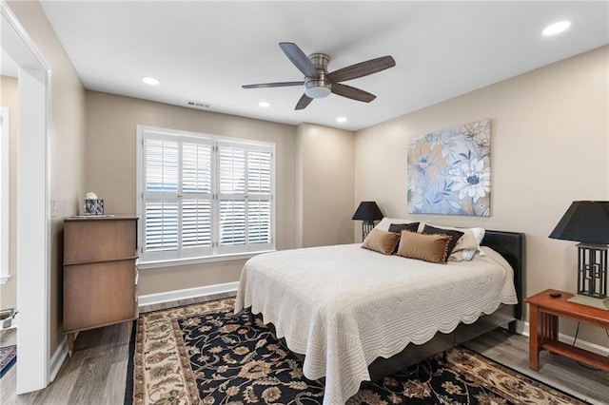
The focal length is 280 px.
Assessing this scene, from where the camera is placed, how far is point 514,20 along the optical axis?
206cm

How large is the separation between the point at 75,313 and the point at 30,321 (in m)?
0.42

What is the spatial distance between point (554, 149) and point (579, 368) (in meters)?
1.89

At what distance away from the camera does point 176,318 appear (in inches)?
128

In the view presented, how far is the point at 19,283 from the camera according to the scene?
194 cm

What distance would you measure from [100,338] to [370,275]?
8.72 ft

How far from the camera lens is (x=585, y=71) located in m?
2.49

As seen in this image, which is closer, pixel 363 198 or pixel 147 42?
pixel 147 42

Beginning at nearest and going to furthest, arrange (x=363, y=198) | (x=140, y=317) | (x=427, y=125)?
(x=140, y=317), (x=427, y=125), (x=363, y=198)

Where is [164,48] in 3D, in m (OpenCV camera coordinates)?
(-1.23, -1.35, 2.47)

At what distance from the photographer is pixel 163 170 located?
150 inches

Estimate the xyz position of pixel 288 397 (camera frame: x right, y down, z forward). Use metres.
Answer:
(-0.11, 1.32, 1.90)

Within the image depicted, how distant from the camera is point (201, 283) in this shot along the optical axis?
4051 millimetres

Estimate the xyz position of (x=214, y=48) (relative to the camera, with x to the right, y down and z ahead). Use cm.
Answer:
(-79, -135, 247)

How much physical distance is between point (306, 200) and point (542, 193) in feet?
9.85

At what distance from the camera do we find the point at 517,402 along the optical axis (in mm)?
1862

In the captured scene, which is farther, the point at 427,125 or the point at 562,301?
the point at 427,125

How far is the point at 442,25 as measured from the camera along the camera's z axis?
2125mm

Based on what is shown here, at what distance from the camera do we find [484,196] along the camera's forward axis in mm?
3207

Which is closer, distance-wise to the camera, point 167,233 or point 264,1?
point 264,1

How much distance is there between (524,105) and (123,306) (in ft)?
14.4

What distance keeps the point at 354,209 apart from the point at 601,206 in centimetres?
338

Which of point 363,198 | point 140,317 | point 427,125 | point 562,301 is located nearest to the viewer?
point 562,301
